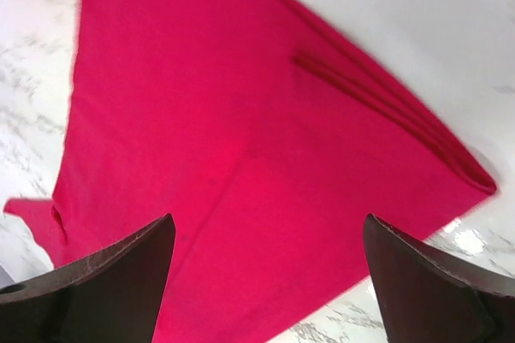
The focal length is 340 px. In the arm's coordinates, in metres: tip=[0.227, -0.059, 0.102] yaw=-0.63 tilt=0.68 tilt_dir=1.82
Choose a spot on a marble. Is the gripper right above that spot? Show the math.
Marble: at (453, 33)
Where the gripper would land: (343, 157)
Gap right in the picture: about 0.050 m
Gap up in the picture: about 0.076 m
Picture right, in the arm's axes = (cos(yaw), sin(yaw)) = (cos(-0.63), sin(-0.63)) = (0.808, -0.589)
Picture up, in the arm's axes = (-sin(yaw), cos(yaw)) = (0.589, 0.808)
Move = gap right * picture right + gap up * picture up = 0.050 * (0.808, -0.589) + 0.076 * (0.589, 0.808) = (0.085, 0.032) m
Target = tip + move = (0.227, -0.059) + (0.085, 0.032) = (0.312, -0.027) m
Distance to move = sqrt(0.085^2 + 0.032^2) = 0.091 m
Lined up (within 0.02 m)? 0.091 >= 0.02, so no
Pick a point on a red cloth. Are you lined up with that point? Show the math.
Red cloth: at (227, 113)
Where the gripper would land: (343, 157)
Gap right in the picture: about -0.093 m
Gap up in the picture: about 0.016 m
Picture right, in the arm's axes = (cos(yaw), sin(yaw)) = (cos(-0.63), sin(-0.63)) = (0.808, -0.589)
Picture up, in the arm's axes = (-sin(yaw), cos(yaw)) = (0.589, 0.808)
Move = gap right * picture right + gap up * picture up = -0.093 * (0.808, -0.589) + 0.016 * (0.589, 0.808) = (-0.066, 0.068) m
Target = tip + move = (0.227, -0.059) + (-0.066, 0.068) = (0.161, 0.009) m
Distance to move = sqrt((-0.066)^2 + 0.068^2) = 0.095 m
Lined up (within 0.02 m)? 0.095 >= 0.02, so no
